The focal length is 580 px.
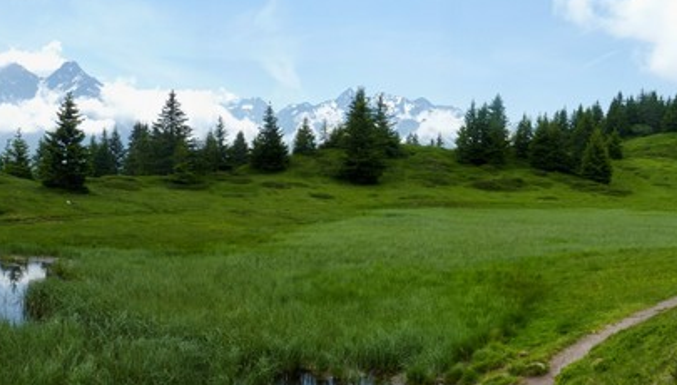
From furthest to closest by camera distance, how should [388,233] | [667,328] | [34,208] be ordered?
[34,208] → [388,233] → [667,328]

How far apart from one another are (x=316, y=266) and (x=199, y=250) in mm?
12018

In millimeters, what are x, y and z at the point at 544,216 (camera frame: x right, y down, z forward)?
(23365, 2792, 67930)

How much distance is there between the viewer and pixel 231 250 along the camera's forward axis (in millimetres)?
38652

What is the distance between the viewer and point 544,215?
231 feet

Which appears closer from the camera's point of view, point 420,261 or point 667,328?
point 667,328

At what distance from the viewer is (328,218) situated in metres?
65.8

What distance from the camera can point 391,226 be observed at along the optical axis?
55.7 metres

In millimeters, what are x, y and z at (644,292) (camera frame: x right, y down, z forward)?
(10948, 3584, 21638)

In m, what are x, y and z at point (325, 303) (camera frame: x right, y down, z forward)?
(-0.55, 4.40, 22.84)

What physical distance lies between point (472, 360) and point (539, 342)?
2.38m

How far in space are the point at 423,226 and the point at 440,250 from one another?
18465 mm

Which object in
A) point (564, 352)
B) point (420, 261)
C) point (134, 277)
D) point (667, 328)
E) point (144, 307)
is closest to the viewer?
point (667, 328)

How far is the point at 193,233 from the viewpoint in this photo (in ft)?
153

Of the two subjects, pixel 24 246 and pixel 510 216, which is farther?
pixel 510 216

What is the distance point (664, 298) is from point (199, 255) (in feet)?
84.1

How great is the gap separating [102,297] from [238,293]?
5.33 m

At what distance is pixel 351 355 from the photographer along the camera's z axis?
17.0 meters

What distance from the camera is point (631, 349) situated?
12749 millimetres

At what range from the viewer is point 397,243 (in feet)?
135

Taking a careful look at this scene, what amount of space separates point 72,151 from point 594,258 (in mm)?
63625

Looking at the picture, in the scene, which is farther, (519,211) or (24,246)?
(519,211)

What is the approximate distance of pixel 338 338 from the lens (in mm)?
18041
